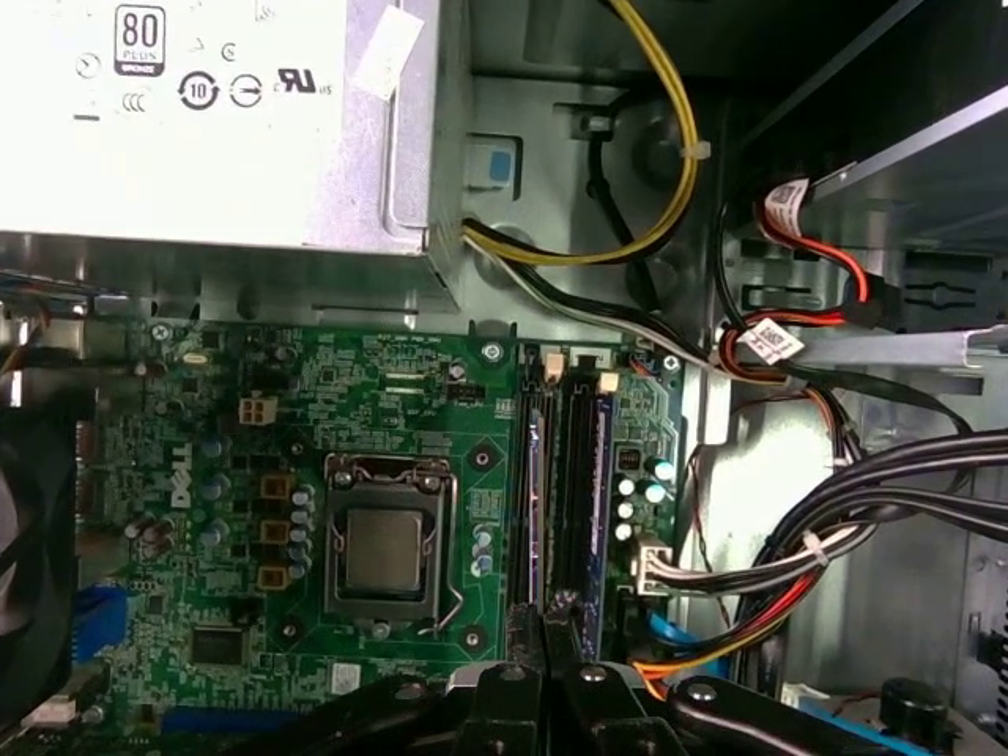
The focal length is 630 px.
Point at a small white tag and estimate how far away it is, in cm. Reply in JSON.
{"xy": [772, 337], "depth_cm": 17.9}
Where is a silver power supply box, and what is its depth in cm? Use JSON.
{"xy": [191, 158], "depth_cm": 10.8}
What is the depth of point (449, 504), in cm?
25.3
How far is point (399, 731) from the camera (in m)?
0.093
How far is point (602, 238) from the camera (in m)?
0.261
